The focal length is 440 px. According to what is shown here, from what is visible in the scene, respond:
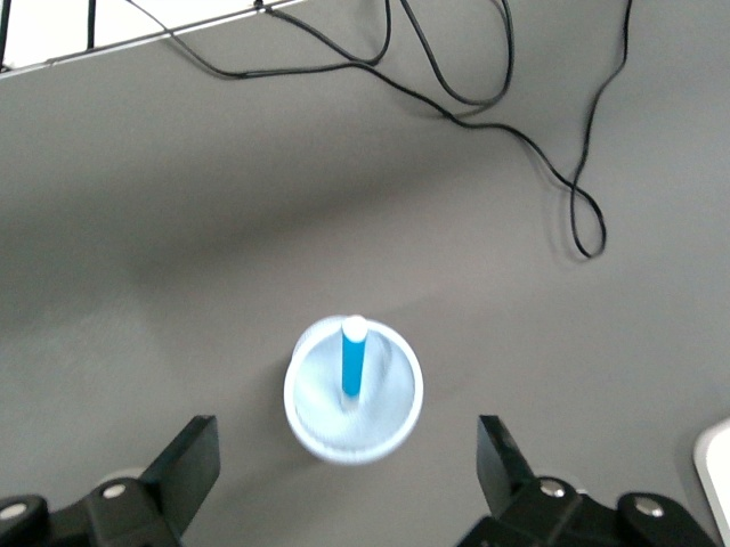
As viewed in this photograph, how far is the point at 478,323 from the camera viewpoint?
1.334 ft

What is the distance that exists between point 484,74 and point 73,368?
43.9cm

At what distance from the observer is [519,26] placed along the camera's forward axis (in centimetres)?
43.4

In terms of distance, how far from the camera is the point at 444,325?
15.74 inches

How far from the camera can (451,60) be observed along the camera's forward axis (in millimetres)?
417

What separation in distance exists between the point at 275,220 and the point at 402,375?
0.548ft

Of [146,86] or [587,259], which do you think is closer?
[146,86]

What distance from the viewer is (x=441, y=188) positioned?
407 millimetres

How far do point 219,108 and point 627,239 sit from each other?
0.410 metres

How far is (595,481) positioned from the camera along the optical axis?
424mm

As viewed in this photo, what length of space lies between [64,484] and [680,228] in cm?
60.9

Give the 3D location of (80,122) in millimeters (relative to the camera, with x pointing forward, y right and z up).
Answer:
(348, -229, 122)

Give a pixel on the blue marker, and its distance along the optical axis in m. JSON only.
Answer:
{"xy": [351, 358], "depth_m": 0.286}

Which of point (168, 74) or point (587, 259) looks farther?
point (587, 259)

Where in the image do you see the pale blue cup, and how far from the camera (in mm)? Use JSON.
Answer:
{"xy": [388, 408], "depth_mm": 328}

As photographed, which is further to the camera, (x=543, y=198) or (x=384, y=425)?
(x=543, y=198)

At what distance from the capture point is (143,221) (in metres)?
0.353

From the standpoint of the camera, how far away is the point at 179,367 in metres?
0.352

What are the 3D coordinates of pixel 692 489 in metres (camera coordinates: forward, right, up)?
(0.446, 0.331, -0.219)
